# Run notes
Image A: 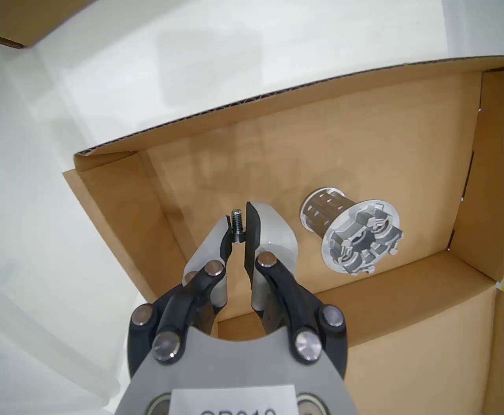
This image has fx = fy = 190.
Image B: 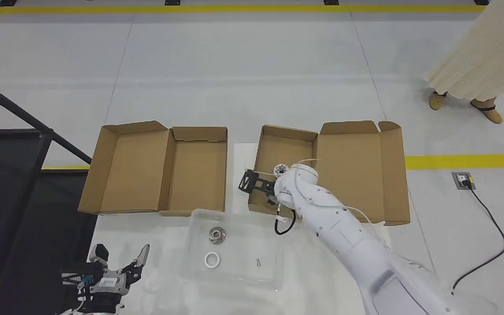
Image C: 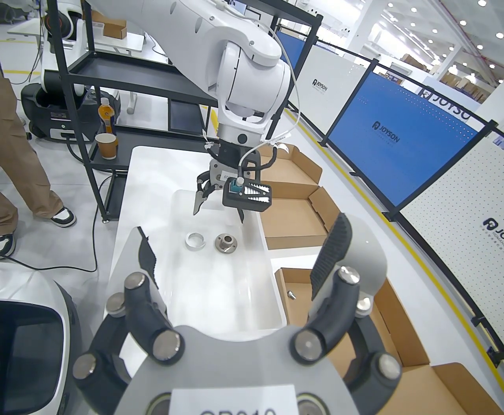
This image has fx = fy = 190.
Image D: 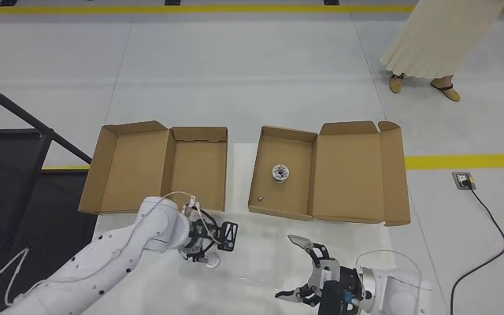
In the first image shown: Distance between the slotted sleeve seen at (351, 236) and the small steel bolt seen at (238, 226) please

It's about 7.1 centimetres.

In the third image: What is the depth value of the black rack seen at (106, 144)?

Looks like 77.5 centimetres.

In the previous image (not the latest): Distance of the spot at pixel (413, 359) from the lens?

Its depth is about 37.2 centimetres.

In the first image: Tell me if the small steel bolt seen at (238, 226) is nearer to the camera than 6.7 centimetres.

no

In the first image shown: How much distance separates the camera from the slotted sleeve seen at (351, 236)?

About 11.6 centimetres from the camera.

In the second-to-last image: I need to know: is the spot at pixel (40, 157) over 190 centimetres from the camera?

no

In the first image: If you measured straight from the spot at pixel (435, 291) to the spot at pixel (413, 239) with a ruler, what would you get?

Just about 5.9 centimetres.

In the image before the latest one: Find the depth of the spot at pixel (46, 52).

That's 90.6 centimetres.

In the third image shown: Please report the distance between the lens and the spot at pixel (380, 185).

I'd say 194.9 centimetres.

